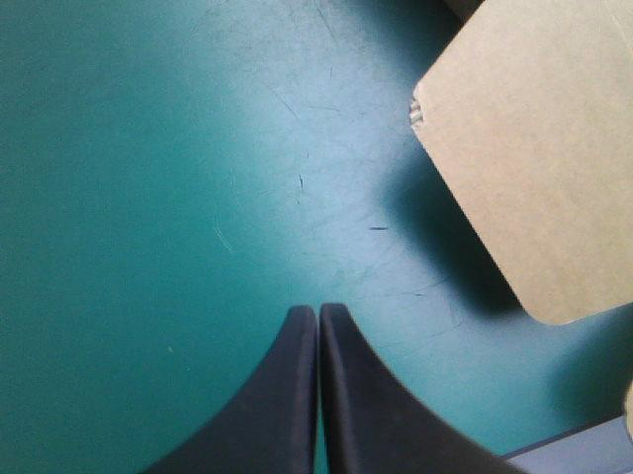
[INFO] the spot at (359,295) depth: 262 mm.
[INFO] the spot at (140,80) depth: 288 mm.
[INFO] the spot at (369,212) depth: 270 mm.
[INFO] distance camera to the spot at (47,275): 269 mm.
[INFO] point-to-point distance the spot at (99,309)–the spot at (328,266): 126 mm.
[INFO] est. distance the spot at (47,275) to the spot at (359,295): 170 mm.
